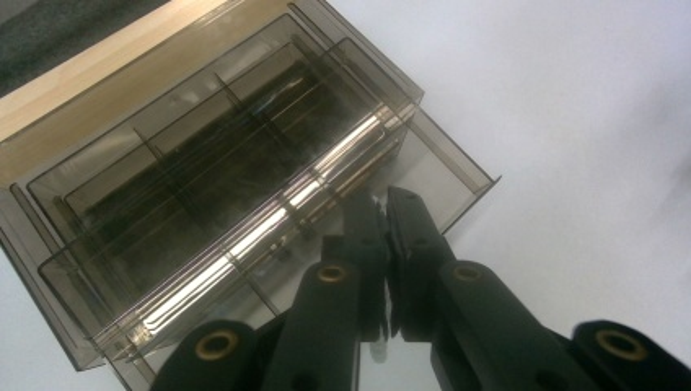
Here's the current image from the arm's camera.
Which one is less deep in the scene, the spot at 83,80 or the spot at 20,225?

The spot at 20,225.

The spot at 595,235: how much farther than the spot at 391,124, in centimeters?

8.1 cm.

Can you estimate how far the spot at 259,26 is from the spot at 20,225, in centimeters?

20.4 cm.

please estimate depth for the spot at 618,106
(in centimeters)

33.9 cm.

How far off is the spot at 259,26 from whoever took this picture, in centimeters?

26.9 cm.

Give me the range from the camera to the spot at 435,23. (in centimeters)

35.6 cm.

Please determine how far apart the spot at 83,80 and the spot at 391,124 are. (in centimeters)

31.3 cm.

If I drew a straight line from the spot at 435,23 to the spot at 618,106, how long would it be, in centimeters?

19.5 cm.

